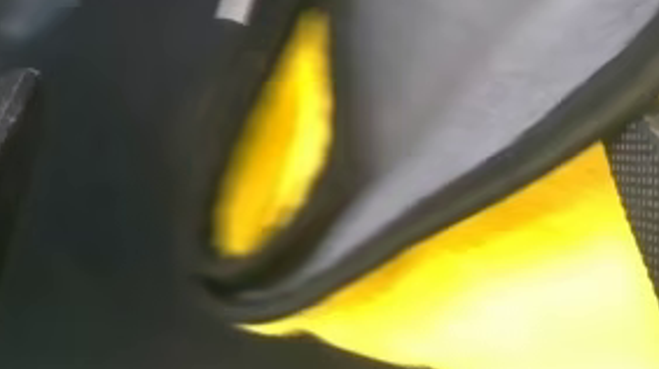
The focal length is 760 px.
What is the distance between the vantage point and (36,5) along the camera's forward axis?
24.1 centimetres

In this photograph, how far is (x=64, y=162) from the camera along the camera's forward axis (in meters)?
0.23

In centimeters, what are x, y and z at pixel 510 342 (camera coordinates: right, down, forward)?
(3.8, 3.3, 16.8)

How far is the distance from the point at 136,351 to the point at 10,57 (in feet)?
0.35

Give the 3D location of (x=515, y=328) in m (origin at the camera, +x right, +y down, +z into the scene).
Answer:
(0.039, 0.030, 0.168)

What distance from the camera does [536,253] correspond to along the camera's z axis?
0.16m

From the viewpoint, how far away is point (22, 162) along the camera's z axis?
10.8 centimetres

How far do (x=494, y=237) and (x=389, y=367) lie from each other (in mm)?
57

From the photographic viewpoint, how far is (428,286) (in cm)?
17.2

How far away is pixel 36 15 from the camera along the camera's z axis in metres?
0.24

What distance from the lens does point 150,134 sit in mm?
226

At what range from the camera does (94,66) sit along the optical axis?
233mm

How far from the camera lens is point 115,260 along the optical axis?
225 mm

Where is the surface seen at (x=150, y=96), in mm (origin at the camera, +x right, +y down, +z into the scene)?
(-55, -27, 227)
